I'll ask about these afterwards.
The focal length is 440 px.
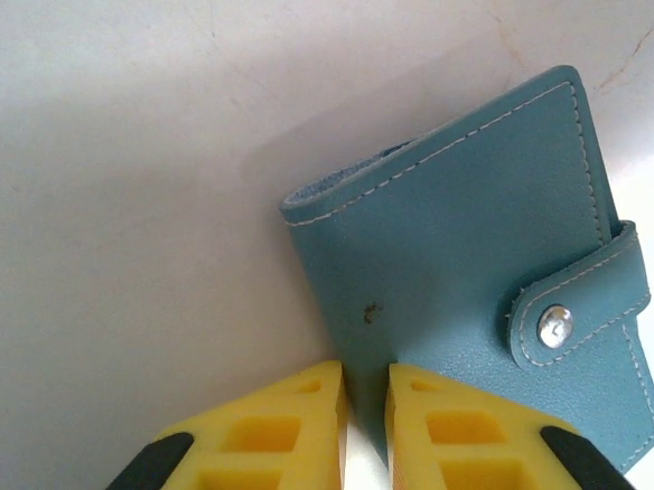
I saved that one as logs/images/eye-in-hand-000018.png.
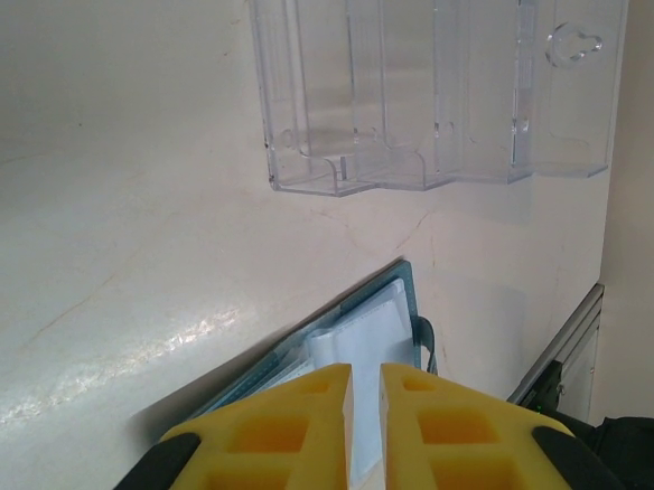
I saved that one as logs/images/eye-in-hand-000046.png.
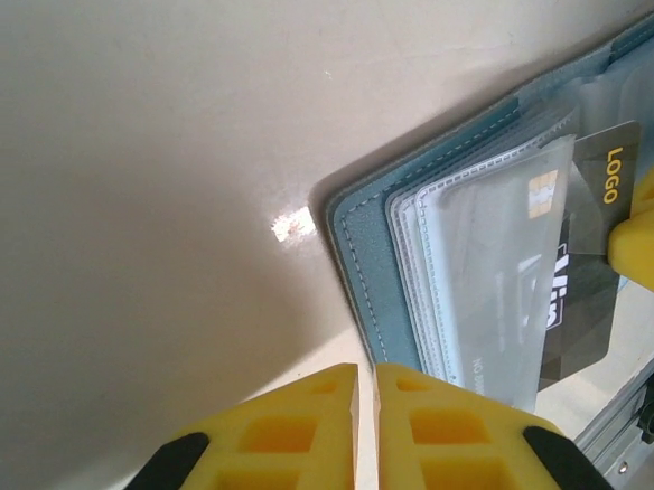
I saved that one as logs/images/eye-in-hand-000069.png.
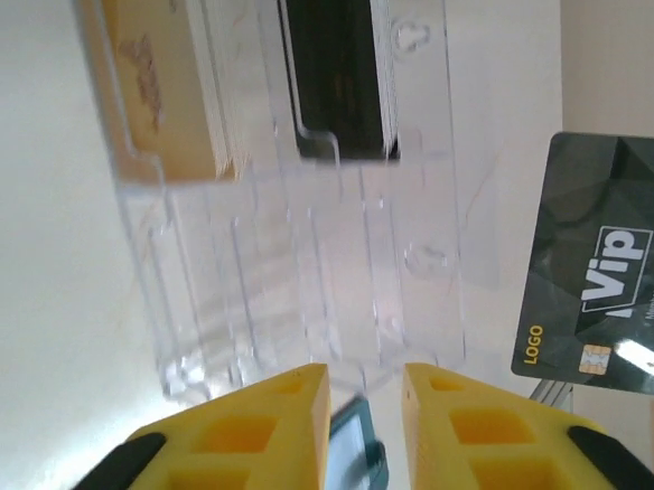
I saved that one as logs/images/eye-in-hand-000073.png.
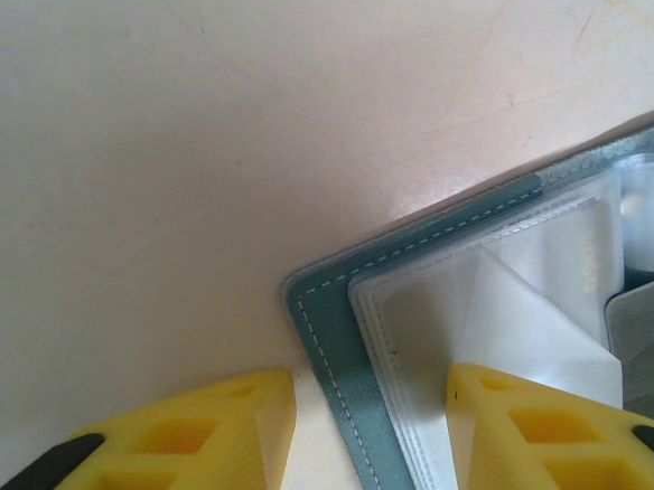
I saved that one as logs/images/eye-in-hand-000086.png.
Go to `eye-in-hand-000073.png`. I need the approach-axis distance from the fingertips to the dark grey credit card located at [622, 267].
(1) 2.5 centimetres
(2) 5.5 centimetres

2

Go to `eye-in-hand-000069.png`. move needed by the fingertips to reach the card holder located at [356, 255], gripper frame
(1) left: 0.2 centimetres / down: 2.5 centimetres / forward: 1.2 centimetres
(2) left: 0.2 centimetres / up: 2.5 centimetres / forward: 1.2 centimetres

2

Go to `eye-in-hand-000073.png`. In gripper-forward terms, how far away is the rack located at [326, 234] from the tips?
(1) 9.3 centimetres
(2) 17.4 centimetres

2

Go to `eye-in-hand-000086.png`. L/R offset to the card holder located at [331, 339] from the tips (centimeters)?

Left: 0.7 centimetres

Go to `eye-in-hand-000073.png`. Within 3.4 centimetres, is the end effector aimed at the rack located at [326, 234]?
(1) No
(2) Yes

1

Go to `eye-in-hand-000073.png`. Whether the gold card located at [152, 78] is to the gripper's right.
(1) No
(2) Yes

1

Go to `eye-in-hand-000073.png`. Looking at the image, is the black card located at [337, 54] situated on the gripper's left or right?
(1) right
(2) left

2

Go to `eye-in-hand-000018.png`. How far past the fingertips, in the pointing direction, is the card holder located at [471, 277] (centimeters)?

0.6 centimetres

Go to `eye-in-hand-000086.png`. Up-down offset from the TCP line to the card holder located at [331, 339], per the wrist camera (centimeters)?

Up: 1.2 centimetres

